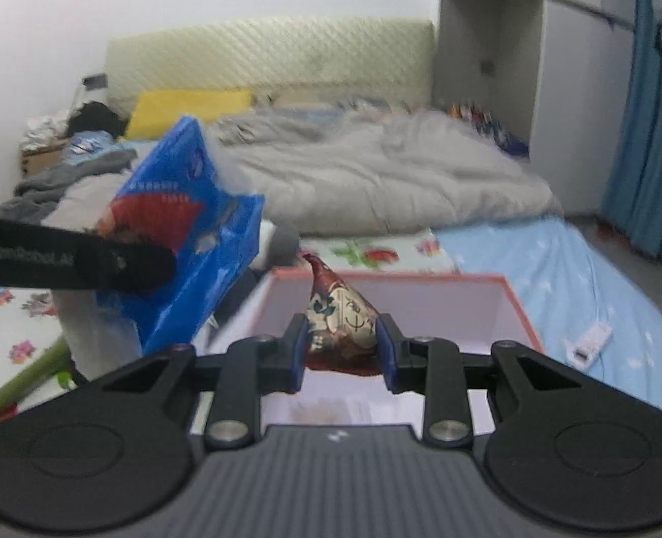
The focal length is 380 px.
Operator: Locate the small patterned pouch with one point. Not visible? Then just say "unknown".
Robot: (342,314)
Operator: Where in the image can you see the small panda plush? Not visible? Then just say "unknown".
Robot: unknown
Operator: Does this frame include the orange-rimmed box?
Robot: Yes.
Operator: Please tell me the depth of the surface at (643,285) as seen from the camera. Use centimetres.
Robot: 148.5 centimetres.
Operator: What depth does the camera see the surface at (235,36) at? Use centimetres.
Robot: 162.8 centimetres.
